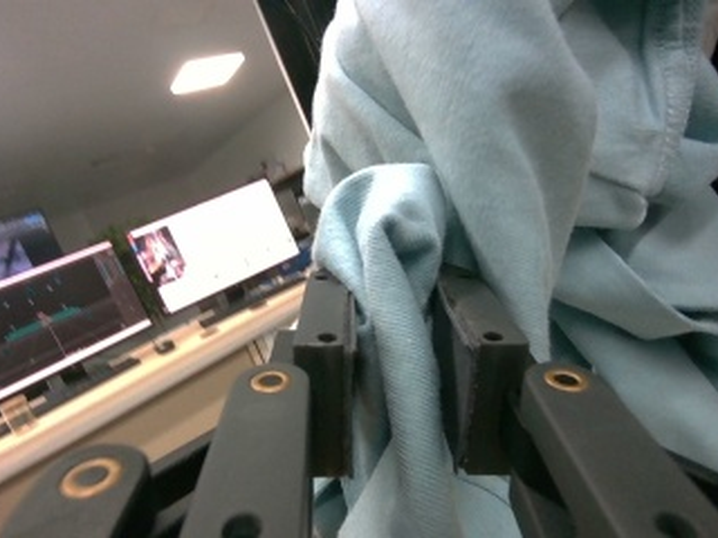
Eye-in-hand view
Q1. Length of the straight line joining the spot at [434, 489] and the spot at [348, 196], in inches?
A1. roughly 2.5 inches

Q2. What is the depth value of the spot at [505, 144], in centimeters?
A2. roughly 10.2 centimeters

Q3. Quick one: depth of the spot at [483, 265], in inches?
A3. roughly 4.5 inches

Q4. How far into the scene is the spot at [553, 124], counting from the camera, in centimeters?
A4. roughly 10.5 centimeters

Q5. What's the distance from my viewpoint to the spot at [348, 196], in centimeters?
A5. roughly 11.2 centimeters

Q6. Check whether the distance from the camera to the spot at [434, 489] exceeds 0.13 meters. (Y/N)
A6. N

